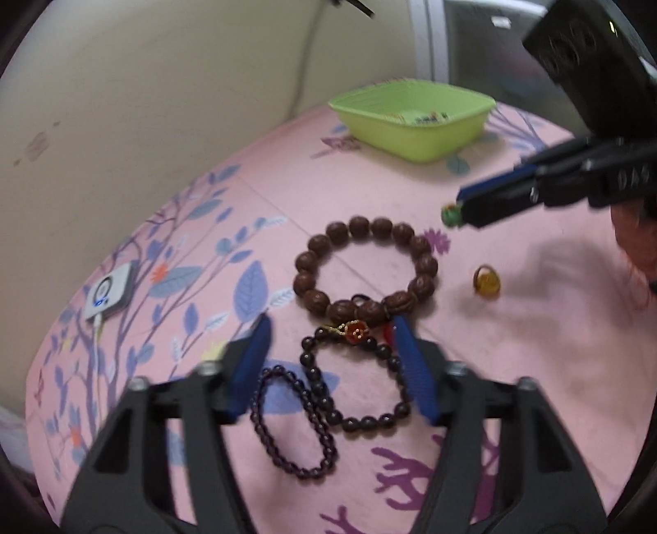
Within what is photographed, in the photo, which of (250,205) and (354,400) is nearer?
(354,400)

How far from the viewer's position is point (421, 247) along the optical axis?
163 mm

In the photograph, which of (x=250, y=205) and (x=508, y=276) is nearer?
(x=508, y=276)

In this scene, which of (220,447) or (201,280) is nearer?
(220,447)

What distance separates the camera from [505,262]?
154 mm

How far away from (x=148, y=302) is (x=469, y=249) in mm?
288

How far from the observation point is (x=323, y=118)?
0.39 m

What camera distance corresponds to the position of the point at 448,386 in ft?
0.23

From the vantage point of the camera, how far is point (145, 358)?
0.16 m

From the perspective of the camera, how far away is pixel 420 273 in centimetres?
15.3

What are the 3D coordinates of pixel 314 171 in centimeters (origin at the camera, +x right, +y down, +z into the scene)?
(-1.9, -10.1, 27.4)

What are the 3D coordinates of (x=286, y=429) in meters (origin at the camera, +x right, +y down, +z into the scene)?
(-0.025, 0.094, 0.118)

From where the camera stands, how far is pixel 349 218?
0.21 m

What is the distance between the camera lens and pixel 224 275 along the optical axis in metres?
0.20

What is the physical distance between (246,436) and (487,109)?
0.37m

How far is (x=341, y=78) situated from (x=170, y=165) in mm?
340

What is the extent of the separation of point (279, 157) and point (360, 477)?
1.152 ft
